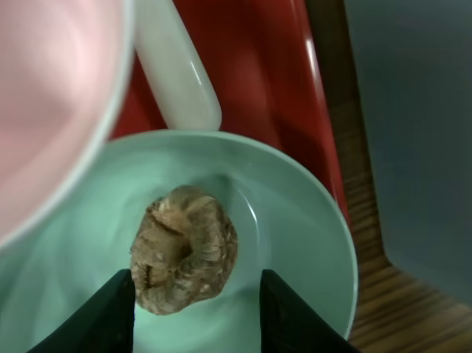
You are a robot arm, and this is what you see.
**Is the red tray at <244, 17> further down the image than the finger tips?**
No.

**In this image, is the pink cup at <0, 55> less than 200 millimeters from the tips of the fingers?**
Yes

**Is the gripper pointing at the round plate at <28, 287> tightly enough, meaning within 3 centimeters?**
No

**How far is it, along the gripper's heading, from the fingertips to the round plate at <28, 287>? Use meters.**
About 0.014 meters.

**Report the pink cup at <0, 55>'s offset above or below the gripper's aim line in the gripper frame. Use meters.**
You'd move 0.057 meters up.

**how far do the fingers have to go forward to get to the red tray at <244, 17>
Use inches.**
The red tray at <244, 17>: 2.8 inches.

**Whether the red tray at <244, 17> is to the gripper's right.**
Yes

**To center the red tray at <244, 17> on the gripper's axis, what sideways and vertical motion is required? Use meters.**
Move 0.018 meters right and 0.068 meters up.

